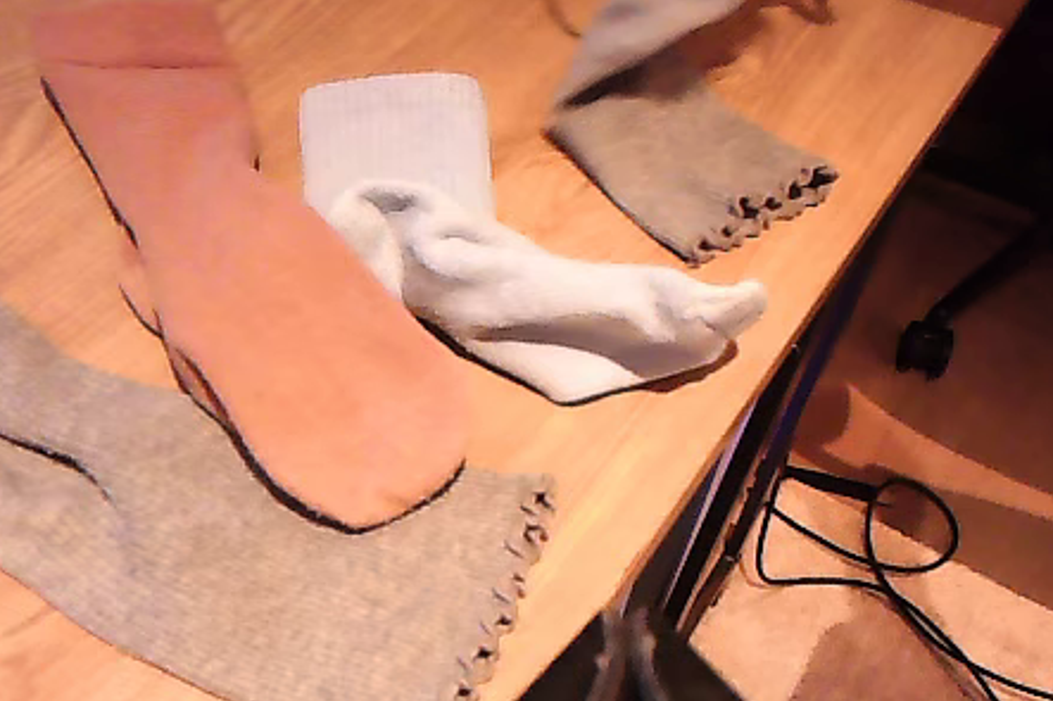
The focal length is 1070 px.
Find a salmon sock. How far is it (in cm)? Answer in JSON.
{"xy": [253, 281], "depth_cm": 32.5}
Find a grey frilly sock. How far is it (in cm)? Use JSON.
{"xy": [196, 526], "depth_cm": 29.0}
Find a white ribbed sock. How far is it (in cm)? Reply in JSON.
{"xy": [505, 255], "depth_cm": 33.2}
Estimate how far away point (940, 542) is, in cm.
128.5
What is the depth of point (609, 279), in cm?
32.3
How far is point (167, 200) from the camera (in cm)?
33.8
